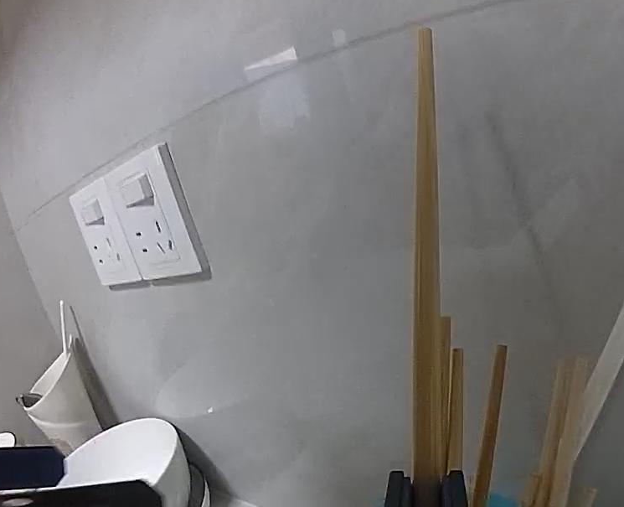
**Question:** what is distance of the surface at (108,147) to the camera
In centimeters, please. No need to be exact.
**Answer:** The image puts the surface at (108,147) at a depth of 36 cm.

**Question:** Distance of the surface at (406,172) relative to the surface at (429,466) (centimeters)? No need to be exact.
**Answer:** The distance of the surface at (429,466) from the surface at (406,172) is about 13 cm.

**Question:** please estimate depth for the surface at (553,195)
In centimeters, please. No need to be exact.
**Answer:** The camera depth at the surface at (553,195) is 17 cm.

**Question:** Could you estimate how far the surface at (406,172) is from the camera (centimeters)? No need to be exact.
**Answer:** The distance from the camera to the surface at (406,172) is 21 cm.

